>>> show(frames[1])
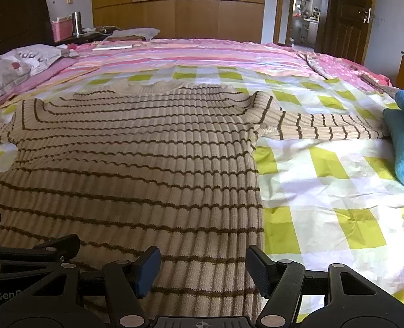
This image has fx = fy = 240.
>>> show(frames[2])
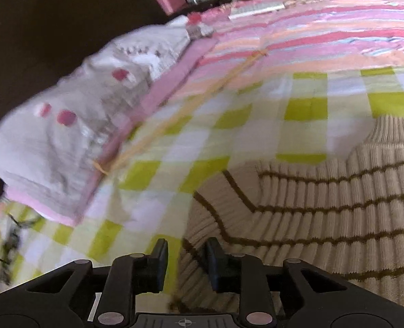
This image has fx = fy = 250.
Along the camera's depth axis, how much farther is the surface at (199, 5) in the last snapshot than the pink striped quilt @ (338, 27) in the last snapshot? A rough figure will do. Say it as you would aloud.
Sixty-four centimetres.
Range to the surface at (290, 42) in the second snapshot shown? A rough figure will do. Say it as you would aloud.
Fifty centimetres.
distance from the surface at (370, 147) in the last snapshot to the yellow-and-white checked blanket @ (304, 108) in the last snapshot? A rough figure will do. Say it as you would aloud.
Twelve centimetres.
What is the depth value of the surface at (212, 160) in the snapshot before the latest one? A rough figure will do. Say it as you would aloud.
Twenty-nine centimetres.
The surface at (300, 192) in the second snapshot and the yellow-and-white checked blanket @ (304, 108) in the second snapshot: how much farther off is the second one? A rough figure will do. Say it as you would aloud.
Ten centimetres.
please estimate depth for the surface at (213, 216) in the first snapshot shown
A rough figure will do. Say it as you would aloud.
Twenty-one centimetres.
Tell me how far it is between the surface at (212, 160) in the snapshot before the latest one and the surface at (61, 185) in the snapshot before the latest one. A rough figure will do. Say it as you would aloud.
Eighteen centimetres.
